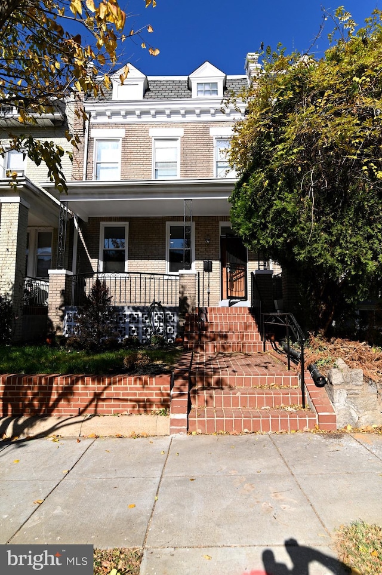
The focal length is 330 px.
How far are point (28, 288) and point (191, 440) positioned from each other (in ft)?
26.5

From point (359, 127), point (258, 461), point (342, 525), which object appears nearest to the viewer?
point (342, 525)

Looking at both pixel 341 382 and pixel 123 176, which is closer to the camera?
pixel 341 382

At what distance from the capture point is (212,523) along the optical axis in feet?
8.32

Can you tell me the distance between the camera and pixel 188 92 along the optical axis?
12227 mm

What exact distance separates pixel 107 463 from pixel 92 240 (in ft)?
27.7

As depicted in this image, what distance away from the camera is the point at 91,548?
2260mm

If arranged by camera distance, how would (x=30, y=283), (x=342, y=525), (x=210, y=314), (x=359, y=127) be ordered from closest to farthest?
(x=342, y=525)
(x=359, y=127)
(x=210, y=314)
(x=30, y=283)

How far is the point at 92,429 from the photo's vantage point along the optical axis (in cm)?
436

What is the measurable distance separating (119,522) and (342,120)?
17.0ft

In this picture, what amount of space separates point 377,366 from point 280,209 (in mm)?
2778

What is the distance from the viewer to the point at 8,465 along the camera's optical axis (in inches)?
141

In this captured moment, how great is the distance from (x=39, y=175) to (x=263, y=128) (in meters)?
9.33

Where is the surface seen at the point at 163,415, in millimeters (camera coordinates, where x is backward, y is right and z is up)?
(-4500, -380, -1747)

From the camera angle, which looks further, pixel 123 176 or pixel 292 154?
pixel 123 176

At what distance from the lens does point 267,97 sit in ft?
17.3

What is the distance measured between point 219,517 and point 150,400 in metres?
2.19

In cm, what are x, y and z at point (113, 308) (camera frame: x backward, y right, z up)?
(-795, -188, -52)

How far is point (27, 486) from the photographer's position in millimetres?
3123

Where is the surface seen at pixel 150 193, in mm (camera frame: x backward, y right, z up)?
(-9078, -1128, 2586)

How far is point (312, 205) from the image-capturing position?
495cm

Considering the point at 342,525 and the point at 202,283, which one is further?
the point at 202,283

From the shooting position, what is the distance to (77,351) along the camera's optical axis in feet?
22.8
